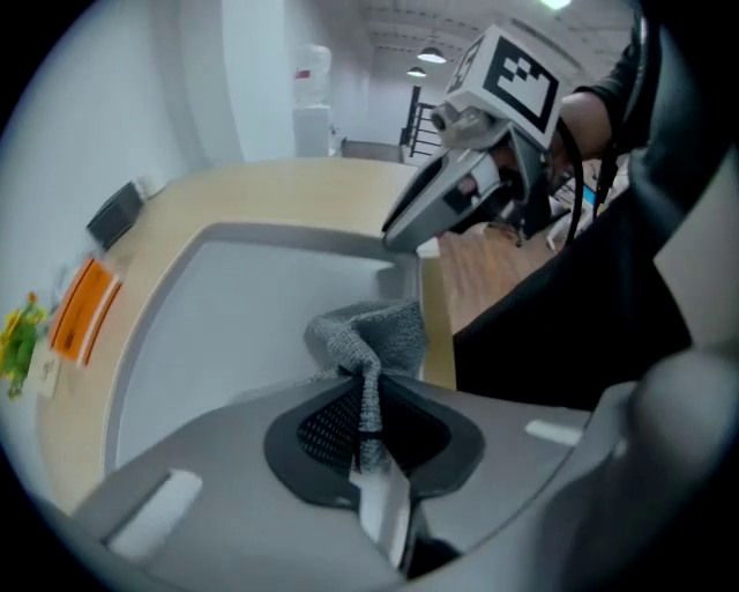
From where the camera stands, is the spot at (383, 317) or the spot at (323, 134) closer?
The spot at (383, 317)
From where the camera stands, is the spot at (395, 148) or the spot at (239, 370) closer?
The spot at (239, 370)
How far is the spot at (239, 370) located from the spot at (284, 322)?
About 5.1 centimetres
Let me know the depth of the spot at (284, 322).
About 12.9 centimetres
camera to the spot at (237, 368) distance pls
About 10.5 centimetres
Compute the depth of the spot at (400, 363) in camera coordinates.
About 12.1 centimetres
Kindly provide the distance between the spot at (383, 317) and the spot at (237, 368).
About 11.7 centimetres
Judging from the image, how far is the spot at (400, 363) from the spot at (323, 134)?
About 163.8 centimetres
